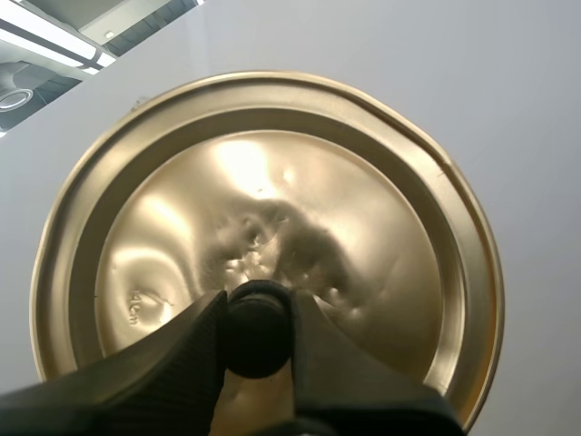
the point at <502, 56> range from camera (inches) ... 12.6
distance between the point at <360, 25> and the point at <523, 276> (inches) ... 11.1
the point at <490, 97> depth (from camera) (inches) ... 12.6
viewer distance to the point at <523, 276> (inches) ... 13.0
the point at <360, 25> depth value (inches) ... 12.9
the point at <400, 79> distance from lens (inches) ... 12.6
the point at <499, 30> depth (from camera) (inches) ... 12.6
the point at <513, 204> distance from lens (inches) ... 13.1
